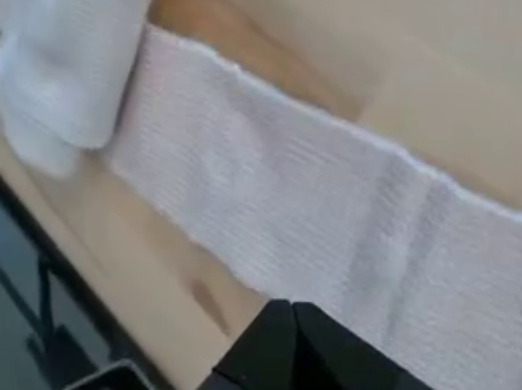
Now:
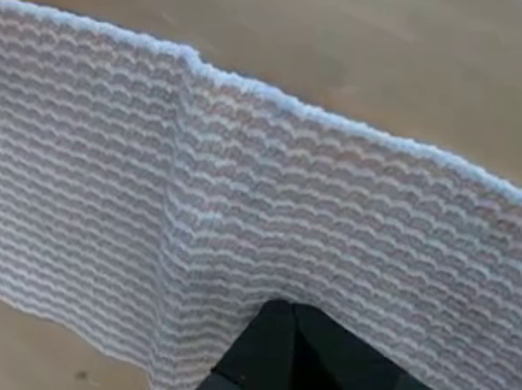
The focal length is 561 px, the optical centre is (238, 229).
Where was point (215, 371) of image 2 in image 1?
on the gripper
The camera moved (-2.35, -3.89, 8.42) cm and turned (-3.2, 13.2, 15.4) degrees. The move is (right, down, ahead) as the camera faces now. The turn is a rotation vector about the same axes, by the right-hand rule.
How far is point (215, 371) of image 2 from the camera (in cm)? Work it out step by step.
Match in image 1: it moves with the camera, so can't triangulate
Estimated depth ≈ 7.5 cm
